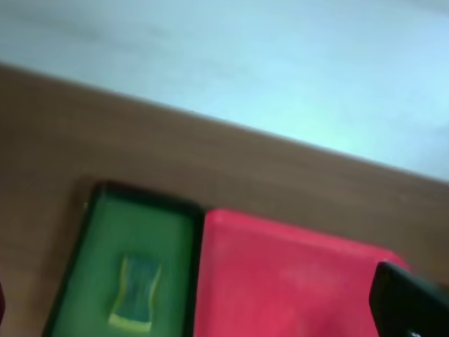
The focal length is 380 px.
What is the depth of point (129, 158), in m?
0.70
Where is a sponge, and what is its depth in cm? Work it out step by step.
Pixel: (131, 317)
Edge pixels: (128, 331), (141, 255)
Apparent size = √((141 - 128)² + (331 - 255)²) = 77 px
Actual size ≈ 10.6 cm
Distance = focal length × actual size / apparent size = 380 × 10.6 / 77 = 52.3 cm
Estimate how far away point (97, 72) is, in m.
0.77
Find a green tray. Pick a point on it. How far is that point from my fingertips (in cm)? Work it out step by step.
Where the fingertips would meet: at (186, 285), depth ≈ 9.5 cm
Green tray: at (140, 221), depth ≈ 61.8 cm
Ahead = object depth - fingertip depth = 61.8 - 9.5 = 52.3 cm
Right of the fingertips ≈ -8.0 cm
Down from the fingertips ≈ 8.0 cm
Straight-line distance = √(ahead² + right² + down²) = √(52.3² + (-8.0)² + 8.0²) = 53.5 cm
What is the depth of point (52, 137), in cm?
68.8
